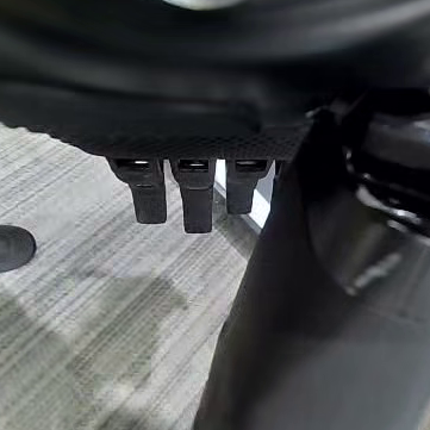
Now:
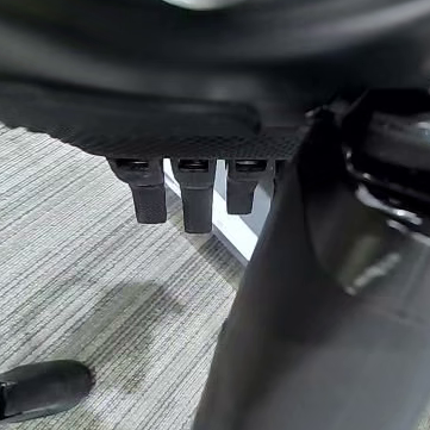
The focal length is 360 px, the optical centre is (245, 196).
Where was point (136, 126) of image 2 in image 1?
on the gripper
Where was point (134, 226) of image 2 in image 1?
hidden
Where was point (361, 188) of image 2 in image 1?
on the gripper
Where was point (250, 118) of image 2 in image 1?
on the gripper
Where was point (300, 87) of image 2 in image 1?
on the gripper
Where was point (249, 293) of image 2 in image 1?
on the gripper
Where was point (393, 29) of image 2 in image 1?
on the gripper
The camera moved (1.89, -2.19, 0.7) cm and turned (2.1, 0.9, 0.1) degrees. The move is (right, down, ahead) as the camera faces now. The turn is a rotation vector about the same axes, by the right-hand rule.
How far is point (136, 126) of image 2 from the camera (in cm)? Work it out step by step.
In image 1: it moves with the camera, so can't triangulate
Depth by eye ≈ 6.7 cm
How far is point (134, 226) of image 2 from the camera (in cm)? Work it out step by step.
In image 1: hidden, so can't triangulate
Depth by eye ≈ 62.6 cm
